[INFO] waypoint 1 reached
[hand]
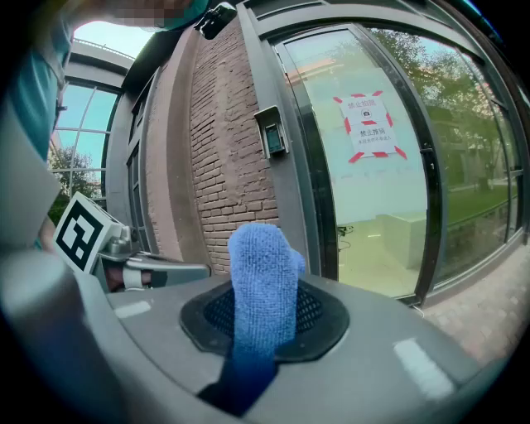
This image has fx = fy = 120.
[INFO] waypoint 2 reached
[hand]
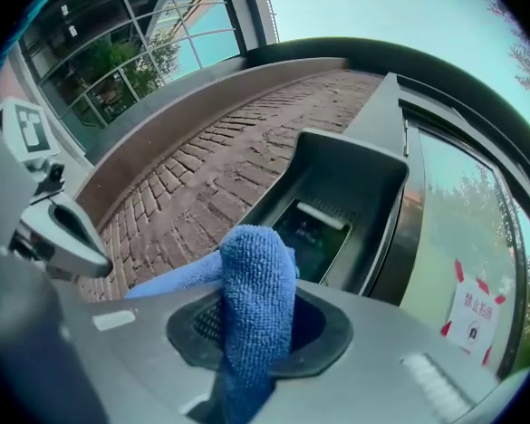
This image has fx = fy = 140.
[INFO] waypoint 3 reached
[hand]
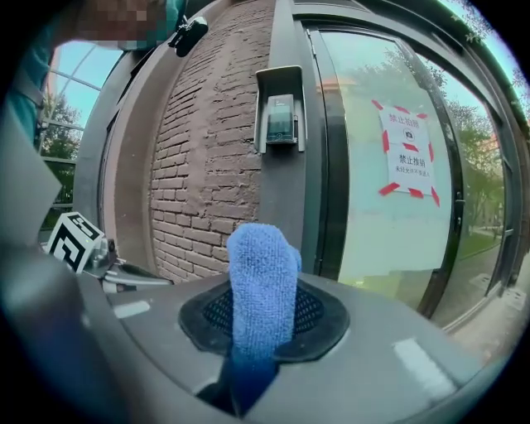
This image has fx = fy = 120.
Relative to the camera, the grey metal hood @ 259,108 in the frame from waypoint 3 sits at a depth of 30.4 cm.
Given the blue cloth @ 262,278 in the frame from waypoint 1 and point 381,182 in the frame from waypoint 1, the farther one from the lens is point 381,182 in the frame from waypoint 1.
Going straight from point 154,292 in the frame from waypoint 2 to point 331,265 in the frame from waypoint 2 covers 17.8 cm.
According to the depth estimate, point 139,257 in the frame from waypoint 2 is 34.5 cm from the camera.
